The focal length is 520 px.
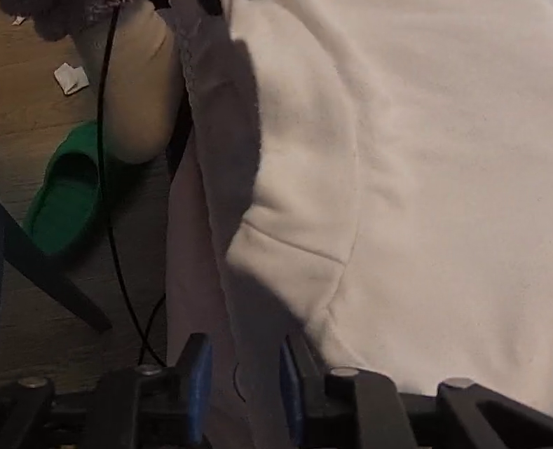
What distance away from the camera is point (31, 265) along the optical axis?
0.436m

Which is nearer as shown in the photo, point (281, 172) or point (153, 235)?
point (281, 172)

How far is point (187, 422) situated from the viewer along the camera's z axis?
9.2cm

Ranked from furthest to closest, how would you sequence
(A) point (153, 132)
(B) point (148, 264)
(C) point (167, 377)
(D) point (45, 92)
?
1. (D) point (45, 92)
2. (B) point (148, 264)
3. (A) point (153, 132)
4. (C) point (167, 377)

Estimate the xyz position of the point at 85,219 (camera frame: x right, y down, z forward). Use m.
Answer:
(-0.271, -0.007, 0.715)

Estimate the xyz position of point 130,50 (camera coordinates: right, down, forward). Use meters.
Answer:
(-0.107, -0.129, 0.365)

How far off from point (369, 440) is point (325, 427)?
2.2 cm

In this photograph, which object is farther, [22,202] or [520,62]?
[22,202]

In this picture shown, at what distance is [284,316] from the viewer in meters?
0.174

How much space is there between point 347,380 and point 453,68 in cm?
16.3

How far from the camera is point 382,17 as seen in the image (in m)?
0.223

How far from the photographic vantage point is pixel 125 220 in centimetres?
76.2

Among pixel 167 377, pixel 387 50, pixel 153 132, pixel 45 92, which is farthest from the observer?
pixel 45 92

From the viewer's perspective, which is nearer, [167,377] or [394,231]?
[167,377]

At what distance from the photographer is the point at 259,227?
0.581ft

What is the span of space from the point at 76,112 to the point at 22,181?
149mm

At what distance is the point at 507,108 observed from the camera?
206 millimetres

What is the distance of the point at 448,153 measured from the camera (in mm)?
197

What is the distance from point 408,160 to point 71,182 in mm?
649

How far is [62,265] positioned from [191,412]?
2.275 feet

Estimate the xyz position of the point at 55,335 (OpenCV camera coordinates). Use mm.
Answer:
(-307, 155, 679)

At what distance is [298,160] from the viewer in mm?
185

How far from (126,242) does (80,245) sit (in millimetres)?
69
